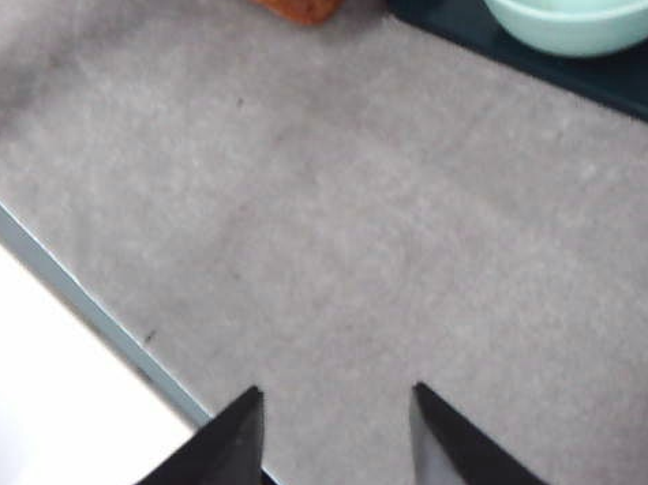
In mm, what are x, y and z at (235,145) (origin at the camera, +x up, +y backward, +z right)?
(61, -389, -56)

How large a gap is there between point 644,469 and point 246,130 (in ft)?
0.925

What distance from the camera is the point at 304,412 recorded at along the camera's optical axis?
0.304 m

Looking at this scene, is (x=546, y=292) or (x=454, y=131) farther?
(x=454, y=131)

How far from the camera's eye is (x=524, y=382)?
27.7cm

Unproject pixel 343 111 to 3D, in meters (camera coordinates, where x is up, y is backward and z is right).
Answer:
(0.079, -0.372, 0.012)

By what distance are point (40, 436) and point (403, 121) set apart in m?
0.272

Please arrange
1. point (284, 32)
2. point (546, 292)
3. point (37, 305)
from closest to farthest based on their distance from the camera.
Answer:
1. point (546, 292)
2. point (37, 305)
3. point (284, 32)

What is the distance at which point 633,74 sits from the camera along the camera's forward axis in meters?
0.317

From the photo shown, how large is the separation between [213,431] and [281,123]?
0.991 ft

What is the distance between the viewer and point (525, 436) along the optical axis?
268mm

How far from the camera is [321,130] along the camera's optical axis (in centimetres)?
37.1

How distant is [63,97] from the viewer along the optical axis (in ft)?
1.506

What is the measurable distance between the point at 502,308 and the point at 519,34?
0.138m

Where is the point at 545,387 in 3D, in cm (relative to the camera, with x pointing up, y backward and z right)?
(-6.5, -27.3, 9.9)

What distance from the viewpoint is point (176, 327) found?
348 mm

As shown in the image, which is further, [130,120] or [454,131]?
[130,120]

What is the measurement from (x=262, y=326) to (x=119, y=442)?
98 millimetres

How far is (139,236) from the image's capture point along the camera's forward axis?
1.259 feet

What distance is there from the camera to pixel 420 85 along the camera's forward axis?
0.362 m

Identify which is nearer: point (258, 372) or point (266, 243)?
point (258, 372)

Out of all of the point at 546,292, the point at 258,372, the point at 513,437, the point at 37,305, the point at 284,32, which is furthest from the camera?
the point at 284,32

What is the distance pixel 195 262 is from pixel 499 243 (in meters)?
0.173
